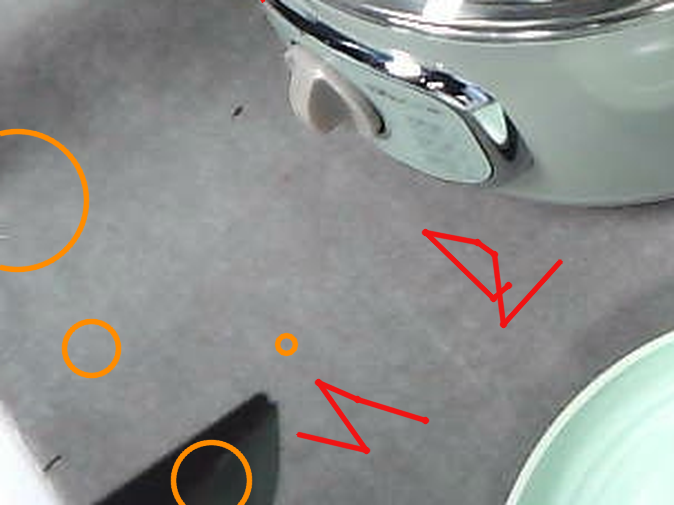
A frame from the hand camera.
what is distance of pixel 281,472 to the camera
0.385 metres
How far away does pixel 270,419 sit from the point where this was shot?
0.125 metres
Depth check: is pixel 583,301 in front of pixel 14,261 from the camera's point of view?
yes
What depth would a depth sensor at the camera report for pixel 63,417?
0.430 metres
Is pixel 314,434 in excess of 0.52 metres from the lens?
no
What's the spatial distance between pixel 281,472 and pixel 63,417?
0.099 metres
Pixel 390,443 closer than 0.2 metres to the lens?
no
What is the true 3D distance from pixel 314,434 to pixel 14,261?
0.166 metres
